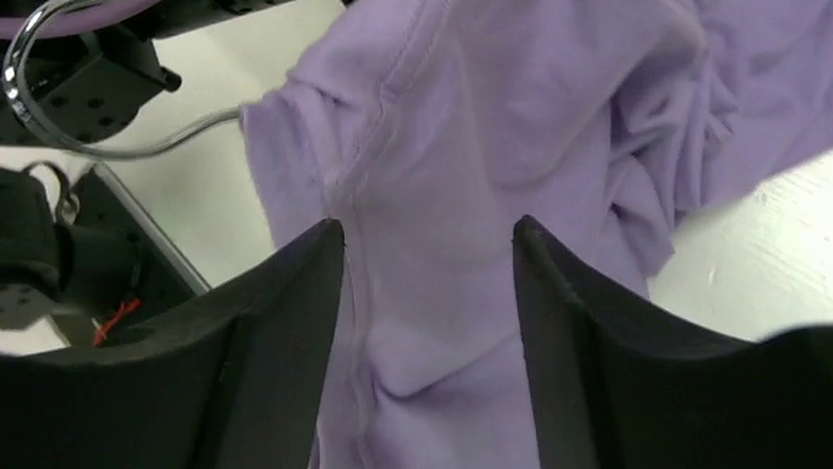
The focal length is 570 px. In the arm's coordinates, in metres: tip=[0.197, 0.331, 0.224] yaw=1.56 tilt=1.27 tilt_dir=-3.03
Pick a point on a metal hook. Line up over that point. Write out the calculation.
Metal hook: at (19, 98)
Going straight down, the gripper lands at: (566, 307)
Gap right in the image ≈ -0.174 m
Gap up in the image ≈ 0.067 m
Image right, in the arm's axes = (cos(yaw), sin(yaw)) = (cos(1.56), sin(1.56)) = (0.011, 1.000)
Image up, in the arm's axes = (-sin(yaw), cos(yaw)) = (-1.000, 0.011)
Move = gap right × image right + gap up × image up = -0.174 × (0.011, 1.000) + 0.067 × (-1.000, 0.011) = (-0.069, -0.173) m
Goal = tip + move = (0.197, 0.331) + (-0.069, -0.173) = (0.128, 0.158) m
Length of the move = √((-0.069)² + (-0.173)²) = 0.186 m
Lined up to begin with (within 0.02 m)? 0.186 ≥ 0.02, so no
